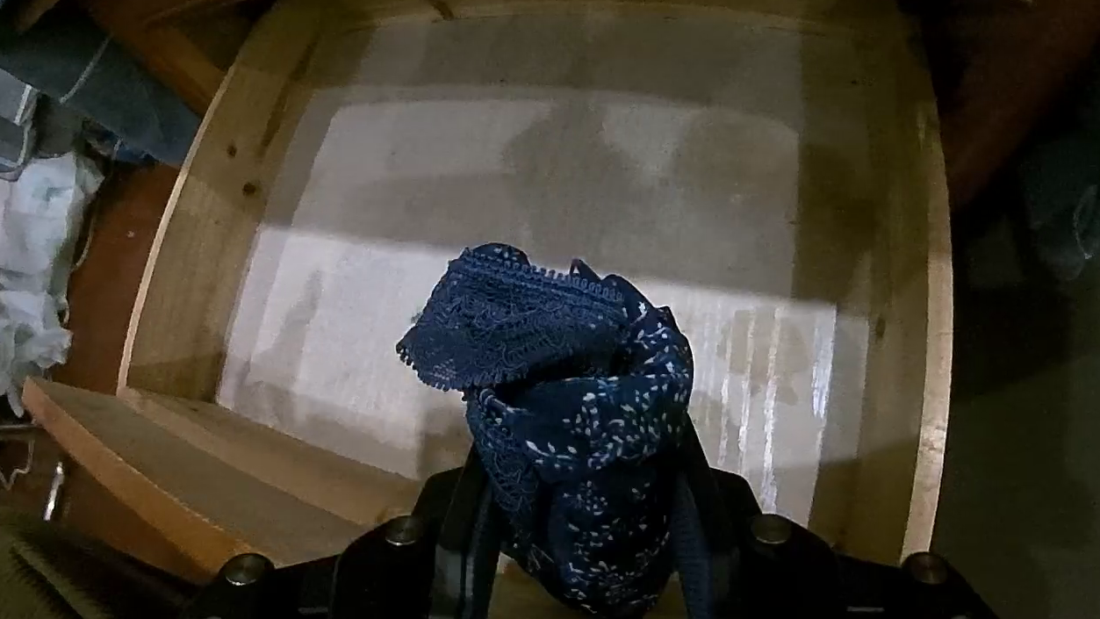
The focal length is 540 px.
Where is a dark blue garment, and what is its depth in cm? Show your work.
Location: (574, 377)
Edges: (487, 471), (691, 358)
Apparent size = √((691 - 487)² + (471 - 358)²) = 233 px
Real size ≈ 4.4 cm
Distance from the camera = focal length · real size / apparent size = 540 · 4.4 / 233 = 10.2 cm
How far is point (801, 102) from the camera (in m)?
0.26
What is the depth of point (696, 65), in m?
0.28
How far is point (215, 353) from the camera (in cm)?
27.1
